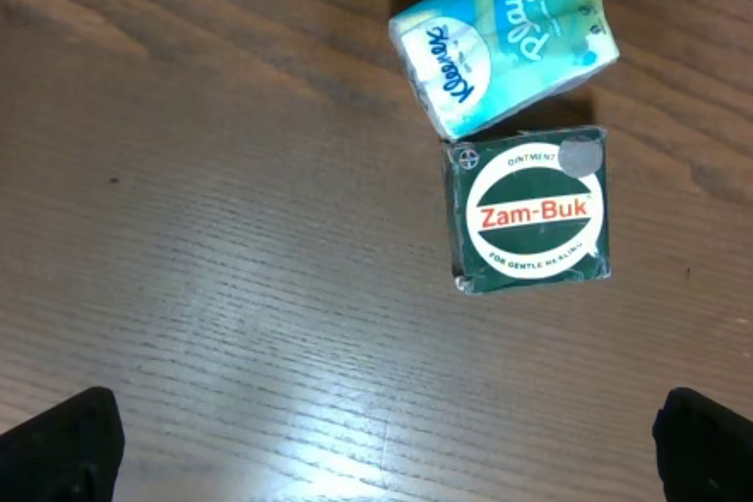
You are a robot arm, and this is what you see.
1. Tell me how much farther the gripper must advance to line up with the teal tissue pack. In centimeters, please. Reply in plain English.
Approx. 14.1 cm.
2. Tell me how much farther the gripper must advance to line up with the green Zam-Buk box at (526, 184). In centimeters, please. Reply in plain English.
Approx. 13.6 cm.
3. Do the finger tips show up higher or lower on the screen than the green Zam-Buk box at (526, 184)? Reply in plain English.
In the picture, the finger tips appear lower than the green Zam-Buk box at (526, 184).
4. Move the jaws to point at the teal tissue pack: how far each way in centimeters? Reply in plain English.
The move is 4.4 cm right and 4.4 cm up.
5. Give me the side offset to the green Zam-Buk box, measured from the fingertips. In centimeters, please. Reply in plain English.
My estimate is 5.7 cm right.
